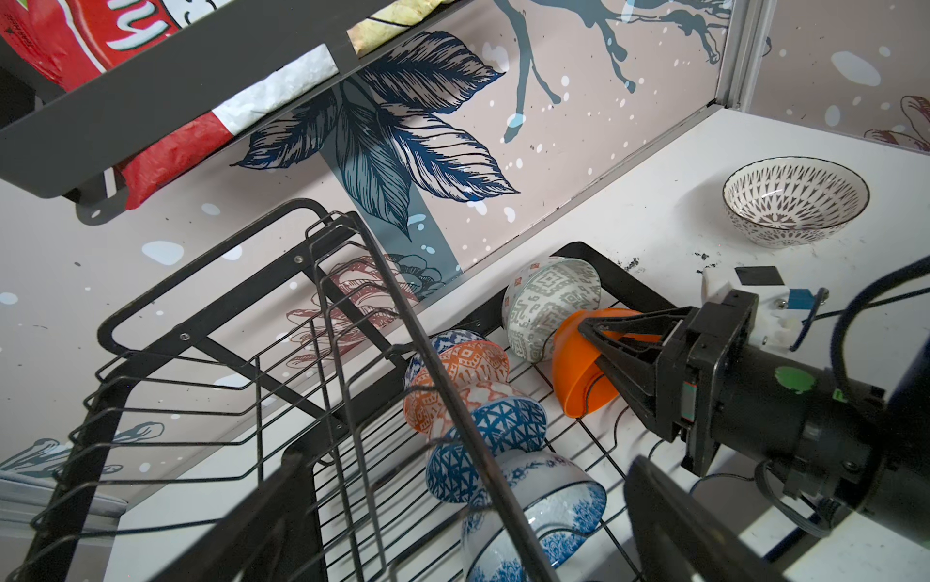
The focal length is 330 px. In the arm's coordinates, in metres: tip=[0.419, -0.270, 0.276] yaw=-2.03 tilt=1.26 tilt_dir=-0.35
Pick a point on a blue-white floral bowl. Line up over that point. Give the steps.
Blue-white floral bowl: pixel (560, 498)
Where the gripper would land: (474, 487)
Error right in the picture: about 0.015 m
Error up in the picture: about 0.026 m (as if seen from straight overhead; perspective puts the point's pixel below the landing spot)
Picture right, in the arm's axes = (cos(yaw), sin(yaw)) = (cos(-2.03), sin(-2.03)) = (-0.443, -0.896)
Picture up, in the arm's axes = (-sin(yaw), cos(yaw)) = (0.896, -0.443)
Move = error right * picture right + error up * picture up = 0.015 * (-0.443, -0.896) + 0.026 * (0.896, -0.443) = (0.017, -0.025) m
Target = tip + move = (0.419, -0.270) + (0.017, -0.025) = (0.436, -0.295) m
Distance to move = sqrt(0.017^2 + (-0.025)^2) = 0.030 m
Lined up to begin with (within 0.02 m)? 0.030 >= 0.02, so no
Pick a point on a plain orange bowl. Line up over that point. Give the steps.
Plain orange bowl: pixel (586, 391)
Where the gripper would land: (474, 487)
Error right in the picture: about 0.051 m
Error up in the picture: about 0.105 m
Picture right, in the arm's axes = (cos(yaw), sin(yaw)) = (cos(-2.03), sin(-2.03)) = (-0.443, -0.896)
Picture up, in the arm's axes = (-sin(yaw), cos(yaw)) = (0.896, -0.443)
Move = error right * picture right + error up * picture up = 0.051 * (-0.443, -0.896) + 0.105 * (0.896, -0.443) = (0.071, -0.092) m
Target = tip + move = (0.419, -0.270) + (0.071, -0.092) = (0.490, -0.362) m
Distance to move = sqrt(0.071^2 + (-0.092)^2) = 0.116 m
Lined up to begin with (within 0.02 m)? 0.116 >= 0.02, so no
